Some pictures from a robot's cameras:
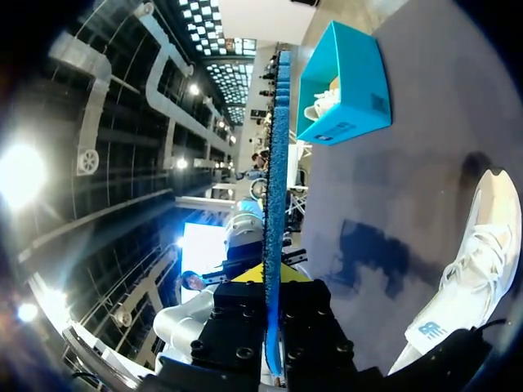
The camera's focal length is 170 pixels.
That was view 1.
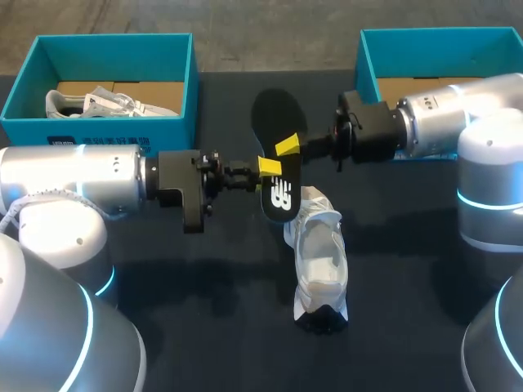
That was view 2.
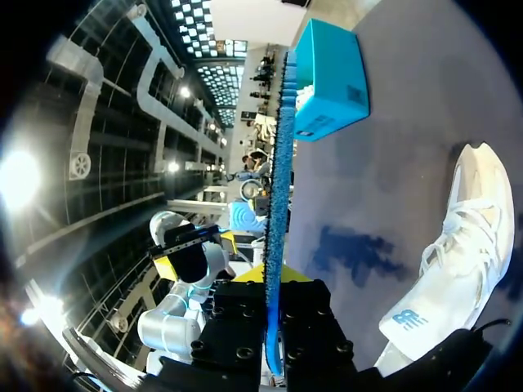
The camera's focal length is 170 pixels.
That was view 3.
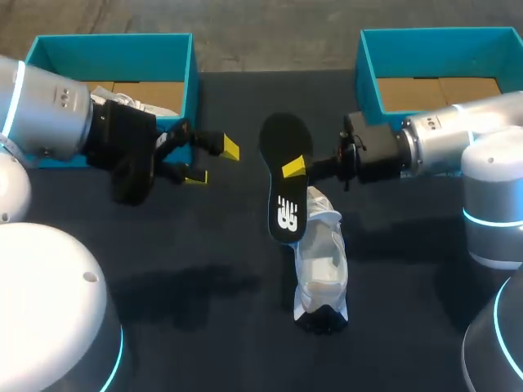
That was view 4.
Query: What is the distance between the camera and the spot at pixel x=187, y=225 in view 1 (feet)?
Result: about 5.9 ft
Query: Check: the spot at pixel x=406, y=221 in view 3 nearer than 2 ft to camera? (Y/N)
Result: Y
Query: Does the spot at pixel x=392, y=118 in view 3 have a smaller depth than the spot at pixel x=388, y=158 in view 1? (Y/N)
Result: Y
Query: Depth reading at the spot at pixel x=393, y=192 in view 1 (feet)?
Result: about 1.0 ft
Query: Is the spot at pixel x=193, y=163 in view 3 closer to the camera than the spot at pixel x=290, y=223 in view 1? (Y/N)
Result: N
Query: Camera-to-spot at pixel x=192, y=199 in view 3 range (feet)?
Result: about 23.8 ft
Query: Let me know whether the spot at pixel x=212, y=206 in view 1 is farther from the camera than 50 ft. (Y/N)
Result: N
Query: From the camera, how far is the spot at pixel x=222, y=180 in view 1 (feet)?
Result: about 25.6 ft
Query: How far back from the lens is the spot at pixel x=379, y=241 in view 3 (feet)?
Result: about 0.9 ft
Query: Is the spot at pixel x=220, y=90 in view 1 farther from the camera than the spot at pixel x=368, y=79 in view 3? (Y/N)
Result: Y
